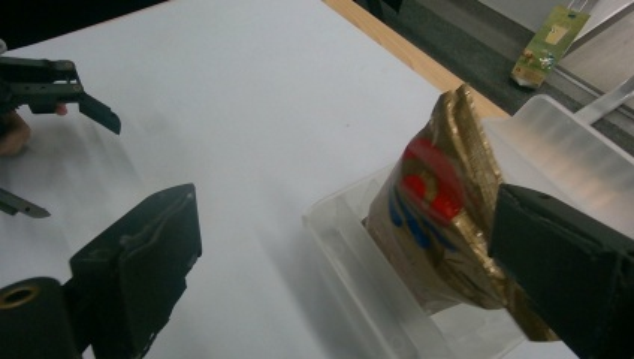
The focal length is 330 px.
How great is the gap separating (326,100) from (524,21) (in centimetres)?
143.8

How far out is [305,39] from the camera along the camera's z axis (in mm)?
449

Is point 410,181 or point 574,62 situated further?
point 574,62

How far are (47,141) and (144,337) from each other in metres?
0.397

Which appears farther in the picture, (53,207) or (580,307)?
(53,207)

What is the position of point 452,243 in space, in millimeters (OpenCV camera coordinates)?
(60, 28, 143)

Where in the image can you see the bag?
(440,202)

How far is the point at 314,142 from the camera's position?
35.7cm

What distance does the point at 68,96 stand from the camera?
28.4cm

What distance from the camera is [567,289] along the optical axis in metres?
0.066

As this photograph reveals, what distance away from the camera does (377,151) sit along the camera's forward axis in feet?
1.156

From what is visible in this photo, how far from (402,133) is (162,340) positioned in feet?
0.995

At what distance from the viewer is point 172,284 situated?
7.3 cm

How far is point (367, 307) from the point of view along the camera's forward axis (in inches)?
10.57

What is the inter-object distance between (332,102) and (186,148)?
175 mm

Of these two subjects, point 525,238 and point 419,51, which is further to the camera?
point 419,51

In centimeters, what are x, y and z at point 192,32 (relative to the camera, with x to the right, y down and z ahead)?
(-17.5, -20.6, 45.4)

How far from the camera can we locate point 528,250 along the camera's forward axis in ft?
0.251
